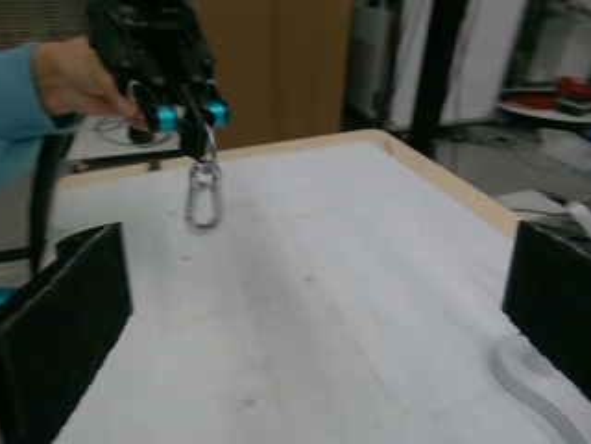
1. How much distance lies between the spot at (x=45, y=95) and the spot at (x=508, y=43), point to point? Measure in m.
2.623
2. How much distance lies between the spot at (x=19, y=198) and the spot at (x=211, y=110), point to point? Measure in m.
2.096
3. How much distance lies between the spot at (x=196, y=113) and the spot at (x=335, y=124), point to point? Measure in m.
2.110
